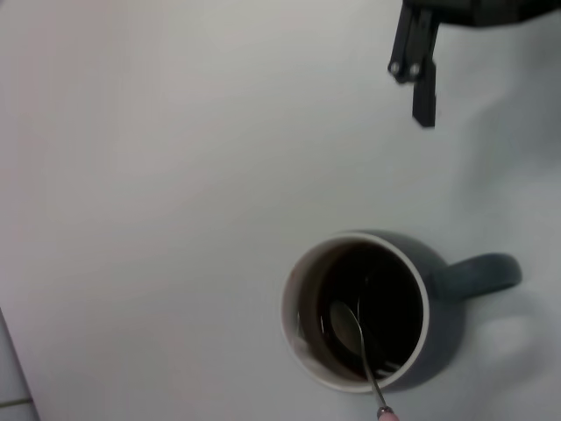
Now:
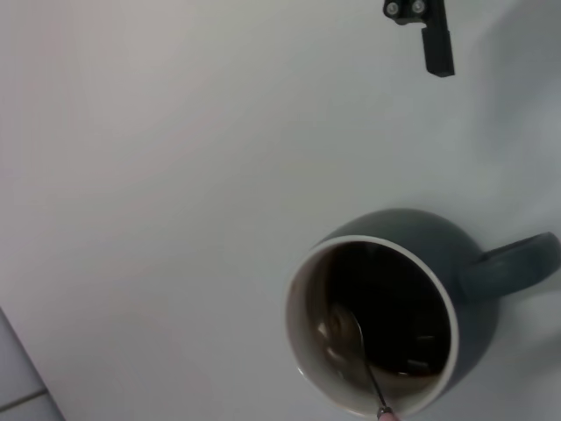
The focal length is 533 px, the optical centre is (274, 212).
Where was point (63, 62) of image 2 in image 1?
[112, 94]
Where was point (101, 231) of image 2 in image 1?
[118, 247]
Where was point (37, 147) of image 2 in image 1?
[71, 165]
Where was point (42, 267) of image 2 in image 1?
[53, 277]
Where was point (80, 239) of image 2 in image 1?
[96, 253]
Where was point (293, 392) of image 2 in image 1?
[282, 414]
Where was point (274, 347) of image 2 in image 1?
[270, 368]
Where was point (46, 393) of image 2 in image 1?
[30, 402]
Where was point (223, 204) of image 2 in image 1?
[240, 230]
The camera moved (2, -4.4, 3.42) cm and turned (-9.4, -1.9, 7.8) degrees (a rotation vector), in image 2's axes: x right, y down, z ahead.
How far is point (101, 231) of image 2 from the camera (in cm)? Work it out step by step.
Match in image 1: (118, 247)
Lens distortion: small
Corrected for the turn = (118, 247) rotated by (9.4, 1.9, -7.8) degrees = (137, 179)
Parallax in y = 179 - 231 = -52 px
Pixels from centre = 179 - 212 = -33 px
Depth = (focal length × move down - pixels from centre × move ahead) / parallax = (533 × (-4.4) - (-33) × 3.42) / (-52) = (-2345.2 - (-112.86)) / (-52) = -2232.34 / (-52) = 42.9 cm
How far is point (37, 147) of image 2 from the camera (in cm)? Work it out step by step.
Match in image 1: (71, 165)
Lens distortion: small
Corrected for the turn = (71, 165) rotated by (9.4, 1.9, -7.8) degrees = (76, 104)
Parallax in y = 104 - 147 = -43 px
Pixels from centre = 104 - 212 = -108 px
Depth = (focal length × move down - pixels from centre × move ahead) / parallax = (533 × (-4.4) - (-108) × 3.42) / (-43) = (-2345.2 - (-369.36)) / (-43) = -1975.84 / (-43) = 45.9 cm
